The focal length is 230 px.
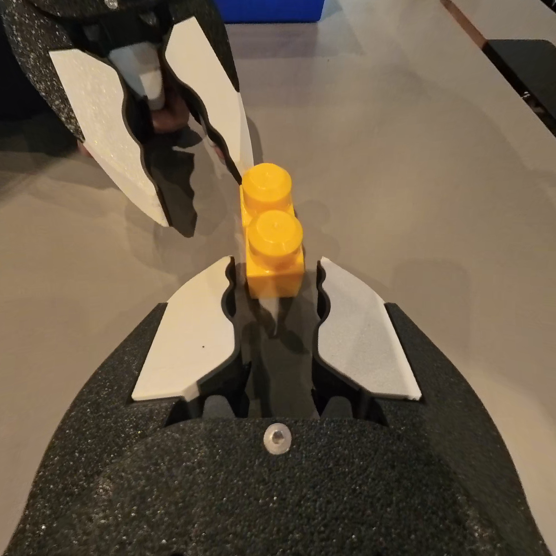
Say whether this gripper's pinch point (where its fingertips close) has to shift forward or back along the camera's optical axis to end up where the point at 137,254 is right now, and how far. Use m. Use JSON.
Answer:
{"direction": "forward", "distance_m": 0.022}

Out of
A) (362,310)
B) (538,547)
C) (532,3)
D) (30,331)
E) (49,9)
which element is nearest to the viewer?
(538,547)

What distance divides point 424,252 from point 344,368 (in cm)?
15.1

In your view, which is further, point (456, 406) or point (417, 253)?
point (417, 253)

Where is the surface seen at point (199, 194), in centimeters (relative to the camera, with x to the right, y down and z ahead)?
(-6.3, -6.8, 18.9)

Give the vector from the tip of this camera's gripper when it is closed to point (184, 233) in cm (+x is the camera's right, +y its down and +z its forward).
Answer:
(-6.9, -2.3, 3.1)

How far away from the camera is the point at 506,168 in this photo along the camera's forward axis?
0.219m

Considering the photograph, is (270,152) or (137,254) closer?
(137,254)

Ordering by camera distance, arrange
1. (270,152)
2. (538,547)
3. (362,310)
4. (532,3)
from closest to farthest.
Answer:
(538,547)
(362,310)
(270,152)
(532,3)

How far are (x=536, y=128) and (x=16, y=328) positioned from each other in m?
0.480

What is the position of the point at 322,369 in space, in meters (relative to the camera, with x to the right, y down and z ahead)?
(0.013, 0.027, 0.070)

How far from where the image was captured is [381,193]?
199mm

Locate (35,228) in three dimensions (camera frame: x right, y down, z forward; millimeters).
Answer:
(-175, -35, 168)

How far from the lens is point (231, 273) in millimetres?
120

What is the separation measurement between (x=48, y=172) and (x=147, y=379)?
22.6 centimetres

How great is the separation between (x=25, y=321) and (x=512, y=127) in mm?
451

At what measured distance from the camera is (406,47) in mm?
297

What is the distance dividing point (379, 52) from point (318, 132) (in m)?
0.175

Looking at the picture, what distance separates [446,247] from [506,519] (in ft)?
0.586

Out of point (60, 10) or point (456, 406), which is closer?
point (456, 406)

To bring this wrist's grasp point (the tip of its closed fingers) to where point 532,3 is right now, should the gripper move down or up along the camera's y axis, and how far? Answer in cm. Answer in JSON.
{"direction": "up", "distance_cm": 42.7}

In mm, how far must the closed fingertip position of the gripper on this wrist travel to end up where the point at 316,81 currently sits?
242

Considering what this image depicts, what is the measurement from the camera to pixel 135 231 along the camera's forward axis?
6.78 inches

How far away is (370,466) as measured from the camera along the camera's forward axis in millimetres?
44

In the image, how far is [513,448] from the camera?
130mm

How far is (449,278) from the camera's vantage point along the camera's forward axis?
0.559 feet

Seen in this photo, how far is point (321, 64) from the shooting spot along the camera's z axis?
0.272 m
